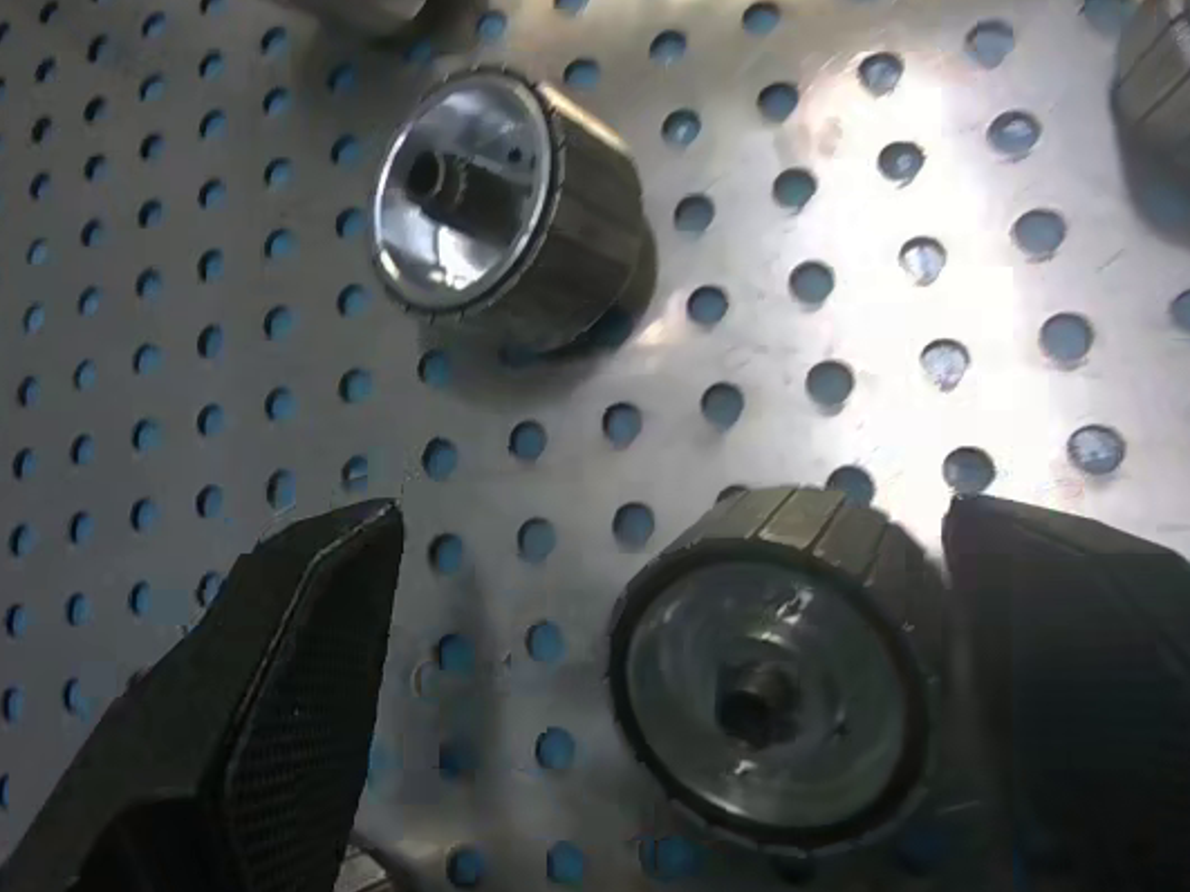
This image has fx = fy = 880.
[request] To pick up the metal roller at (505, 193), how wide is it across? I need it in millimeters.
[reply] 41 millimeters
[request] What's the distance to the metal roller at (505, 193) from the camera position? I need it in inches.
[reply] 4.8 inches
